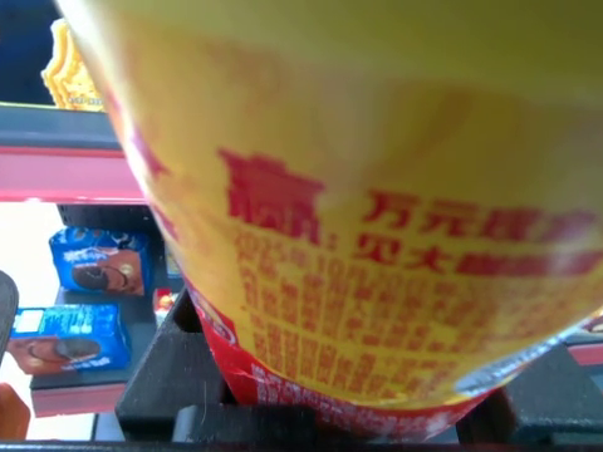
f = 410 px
<question>Say whether the spot at pixel (91,138) is located less than 38 cm from the camera that shot this. Write 1 for yes and 0 for no.</question>
<answer>1</answer>
<question>What distance separates the spot at pixel (50,147) from the camera? (in centimetres) Roughly is fine.</question>
<answer>Approximately 28 cm.</answer>
<question>Does the gap between the lens and the spot at pixel (147,258) exceed 100 cm? Write 1 for yes and 0 for no.</question>
<answer>0</answer>
<question>How far away does the spot at pixel (101,158) sit from the point where this was shot? (in centimetres) Roughly is fine.</question>
<answer>Approximately 29 cm.</answer>
<question>Compute the depth of the spot at pixel (39,411) in camera coordinates. (in centimetres) Roughly is fine.</question>
<answer>Approximately 52 cm.</answer>
<question>is the spot at pixel (117,318) further away than 20 cm from cam
Write 1 for yes and 0 for no.</question>
<answer>1</answer>
<question>distance from camera to the spot at pixel (16,350)? (in centimetres) Roughly is fine.</question>
<answer>Approximately 49 cm.</answer>
